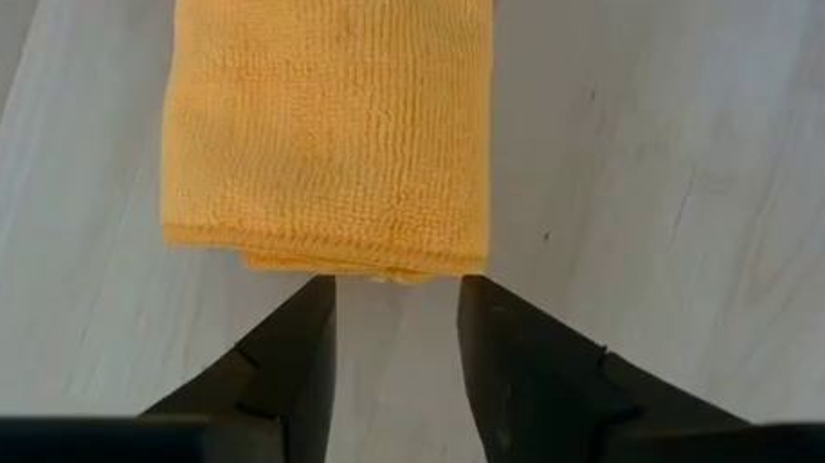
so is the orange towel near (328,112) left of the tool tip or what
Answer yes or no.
yes
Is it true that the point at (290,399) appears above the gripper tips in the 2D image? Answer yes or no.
no
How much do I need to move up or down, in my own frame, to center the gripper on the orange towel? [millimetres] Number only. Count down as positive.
-29
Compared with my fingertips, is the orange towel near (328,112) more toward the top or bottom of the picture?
top
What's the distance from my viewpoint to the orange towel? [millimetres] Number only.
143
